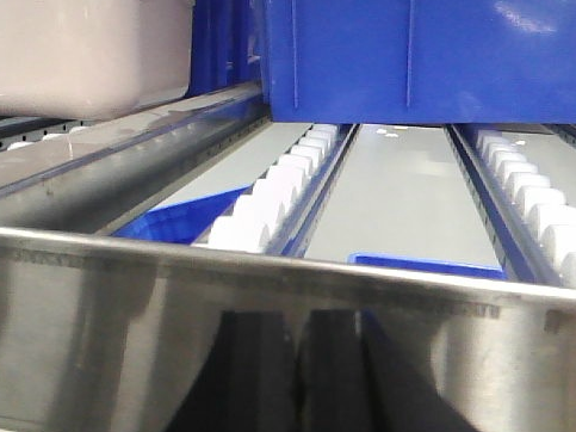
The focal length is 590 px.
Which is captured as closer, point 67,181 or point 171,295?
point 171,295

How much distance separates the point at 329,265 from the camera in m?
0.15

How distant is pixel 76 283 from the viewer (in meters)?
0.16

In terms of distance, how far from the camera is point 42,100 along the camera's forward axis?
0.47m

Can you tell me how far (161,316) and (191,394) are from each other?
0.238 ft

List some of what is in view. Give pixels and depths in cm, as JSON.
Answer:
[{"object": "white bin", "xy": [42, 19], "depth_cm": 44.3}]

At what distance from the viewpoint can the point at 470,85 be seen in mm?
497

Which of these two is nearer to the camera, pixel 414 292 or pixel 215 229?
pixel 414 292

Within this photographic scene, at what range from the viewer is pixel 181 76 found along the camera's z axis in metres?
0.56

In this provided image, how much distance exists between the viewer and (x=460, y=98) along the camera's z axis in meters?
0.50

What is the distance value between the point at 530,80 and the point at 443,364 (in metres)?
0.41

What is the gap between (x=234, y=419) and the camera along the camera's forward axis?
8.0 cm

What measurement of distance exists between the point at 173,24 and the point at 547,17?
309mm

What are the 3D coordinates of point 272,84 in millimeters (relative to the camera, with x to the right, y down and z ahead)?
(-14, -118, 526)

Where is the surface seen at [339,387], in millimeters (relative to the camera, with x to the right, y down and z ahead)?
(8, 26, 91)

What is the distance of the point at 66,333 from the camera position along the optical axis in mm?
167

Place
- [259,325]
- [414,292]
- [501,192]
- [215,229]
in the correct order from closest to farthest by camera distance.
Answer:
[259,325]
[414,292]
[215,229]
[501,192]

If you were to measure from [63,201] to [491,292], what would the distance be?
0.21m
